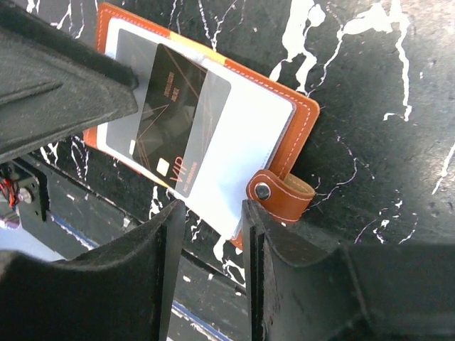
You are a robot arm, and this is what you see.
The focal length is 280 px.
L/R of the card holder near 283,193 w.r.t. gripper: Right.
